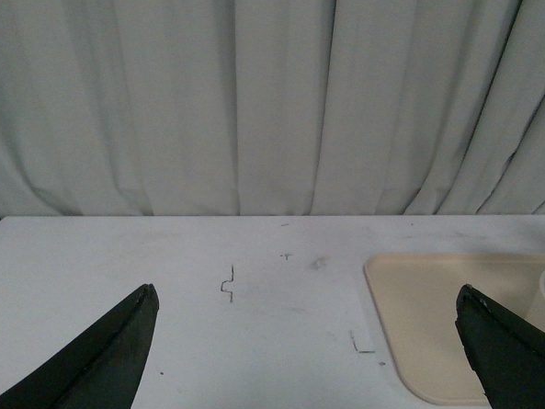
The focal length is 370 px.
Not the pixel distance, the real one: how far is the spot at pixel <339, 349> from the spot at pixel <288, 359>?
About 56 millimetres
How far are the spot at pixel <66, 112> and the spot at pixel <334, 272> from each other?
About 414 millimetres
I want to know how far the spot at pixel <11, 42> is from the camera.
About 443 millimetres
